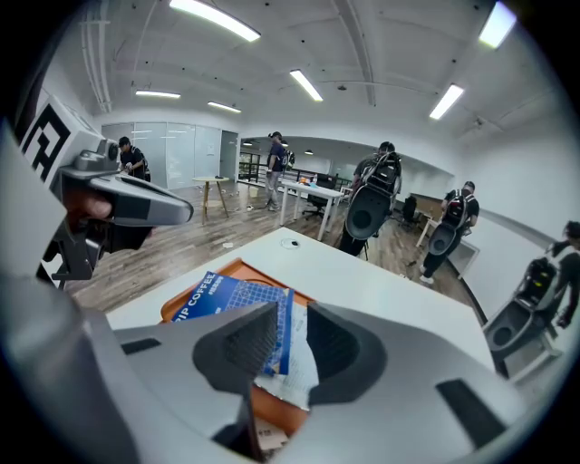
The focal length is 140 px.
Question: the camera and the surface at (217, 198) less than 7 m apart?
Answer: yes

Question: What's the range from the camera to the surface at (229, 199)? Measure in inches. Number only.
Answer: 129.8

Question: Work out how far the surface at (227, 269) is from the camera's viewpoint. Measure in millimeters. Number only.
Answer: 190

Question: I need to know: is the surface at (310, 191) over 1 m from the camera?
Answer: yes

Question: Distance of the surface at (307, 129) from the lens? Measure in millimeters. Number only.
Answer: 3587

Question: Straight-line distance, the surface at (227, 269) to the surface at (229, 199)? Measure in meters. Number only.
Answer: 3.584

